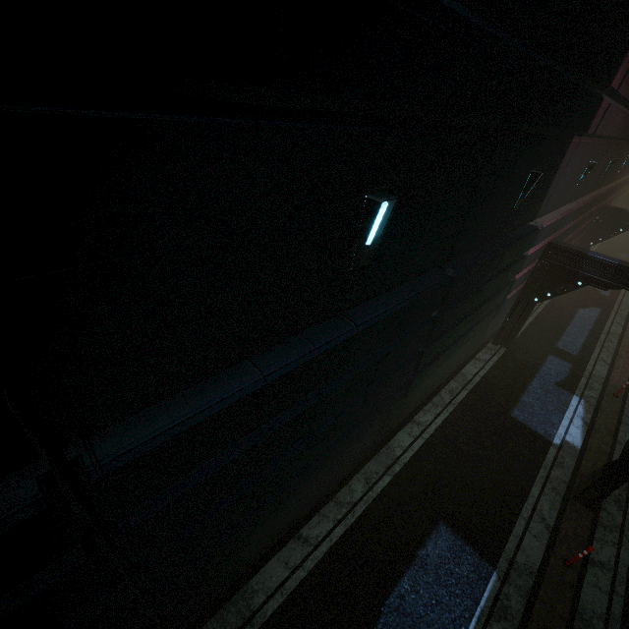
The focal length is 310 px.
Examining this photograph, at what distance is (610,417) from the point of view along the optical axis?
37.6 feet

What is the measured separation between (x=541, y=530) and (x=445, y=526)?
2.52m

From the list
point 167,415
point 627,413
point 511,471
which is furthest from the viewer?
point 627,413

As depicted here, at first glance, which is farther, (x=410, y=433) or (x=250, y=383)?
(x=410, y=433)

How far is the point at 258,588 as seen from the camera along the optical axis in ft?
21.1

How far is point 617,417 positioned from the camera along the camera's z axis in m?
11.5

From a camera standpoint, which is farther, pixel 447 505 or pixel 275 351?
pixel 447 505

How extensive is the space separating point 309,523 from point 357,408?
12.6 feet

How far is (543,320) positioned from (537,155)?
13113mm

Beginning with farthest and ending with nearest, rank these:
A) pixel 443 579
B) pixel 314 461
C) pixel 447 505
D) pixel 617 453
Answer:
pixel 617 453 > pixel 447 505 > pixel 443 579 > pixel 314 461

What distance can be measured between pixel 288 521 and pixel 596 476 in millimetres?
8197

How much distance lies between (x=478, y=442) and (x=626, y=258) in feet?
94.0

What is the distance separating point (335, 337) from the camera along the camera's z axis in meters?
3.95

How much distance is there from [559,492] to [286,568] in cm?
785

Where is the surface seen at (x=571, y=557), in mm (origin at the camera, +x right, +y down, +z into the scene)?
(6167, 5837, 7547)

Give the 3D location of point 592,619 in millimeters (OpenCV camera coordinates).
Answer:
(5866, 6447, 6645)

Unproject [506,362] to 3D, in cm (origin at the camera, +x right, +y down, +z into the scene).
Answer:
(820, 203, 1342)

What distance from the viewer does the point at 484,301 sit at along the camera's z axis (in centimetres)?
917

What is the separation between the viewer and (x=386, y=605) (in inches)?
254

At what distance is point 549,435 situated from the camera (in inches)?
412

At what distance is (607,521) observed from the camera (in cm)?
838

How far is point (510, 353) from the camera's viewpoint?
550 inches

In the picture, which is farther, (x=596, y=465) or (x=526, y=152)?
(x=596, y=465)
